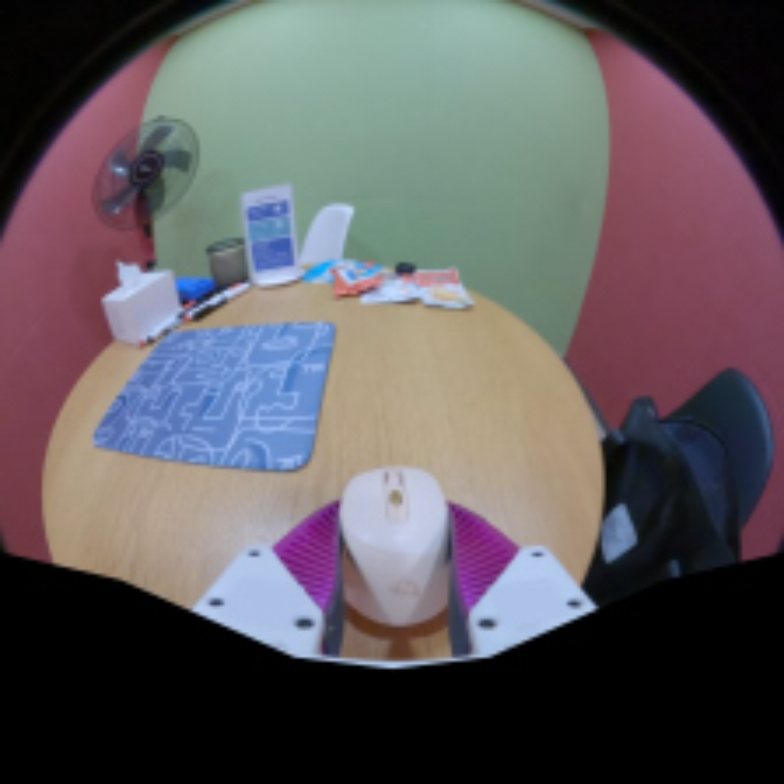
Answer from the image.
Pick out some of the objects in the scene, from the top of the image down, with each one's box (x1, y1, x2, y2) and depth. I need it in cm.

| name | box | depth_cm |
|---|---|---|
| white sign stand | [242, 186, 304, 287] | 49.6 |
| white chair | [298, 203, 354, 266] | 91.3 |
| dark cylindrical cup | [206, 238, 248, 287] | 51.4 |
| snack packet | [301, 259, 340, 284] | 58.6 |
| snack packet | [332, 262, 385, 298] | 50.8 |
| snack packet | [413, 270, 472, 308] | 53.3 |
| snack packet | [360, 273, 420, 304] | 51.9 |
| blue object | [178, 276, 217, 304] | 47.3 |
| marker pen | [186, 284, 248, 322] | 48.5 |
| blue mouse pad | [94, 322, 336, 472] | 29.9 |

